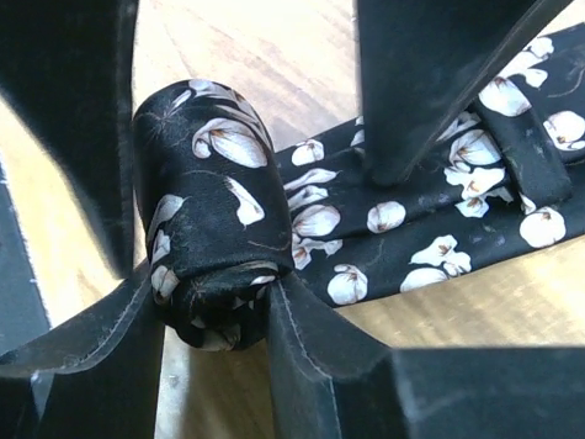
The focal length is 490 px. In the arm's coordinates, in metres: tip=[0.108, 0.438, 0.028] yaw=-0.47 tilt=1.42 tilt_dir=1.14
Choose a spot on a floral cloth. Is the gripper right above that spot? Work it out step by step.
Floral cloth: pixel (522, 175)
Spot straight below the gripper: (215, 266)
Gap right in the image ≈ 0.092 m
Gap up in the image ≈ 0.015 m
Image right, in the arm's axes = (cos(yaw), sin(yaw)) = (cos(-0.47), sin(-0.47)) = (0.892, -0.453)
Image up, in the arm's axes = (-sin(yaw), cos(yaw)) = (0.453, 0.892)
Move = gap right * image right + gap up * image up = 0.092 * (0.892, -0.453) + 0.015 * (0.453, 0.892) = (0.089, -0.028) m
New position = tip + move = (0.108, 0.438) + (0.089, -0.028) = (0.197, 0.410) m
Length of the move = sqrt(0.089^2 + (-0.028)^2) = 0.093 m
Lined up (within 0.02 m)? 0.093 >= 0.02, so no
